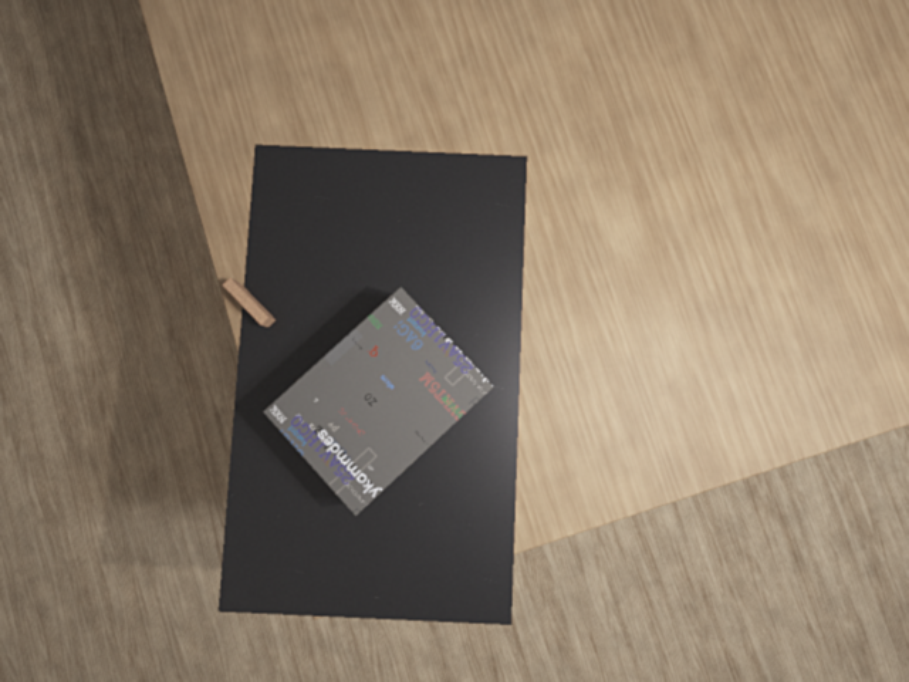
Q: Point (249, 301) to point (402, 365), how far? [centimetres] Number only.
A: 19.6
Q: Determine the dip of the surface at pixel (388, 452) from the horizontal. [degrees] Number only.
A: 0
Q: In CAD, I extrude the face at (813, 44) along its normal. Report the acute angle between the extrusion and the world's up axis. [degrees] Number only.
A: 0
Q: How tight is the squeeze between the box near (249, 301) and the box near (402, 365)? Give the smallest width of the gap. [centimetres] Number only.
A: 8.4
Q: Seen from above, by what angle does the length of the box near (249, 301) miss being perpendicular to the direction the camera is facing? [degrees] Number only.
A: 45
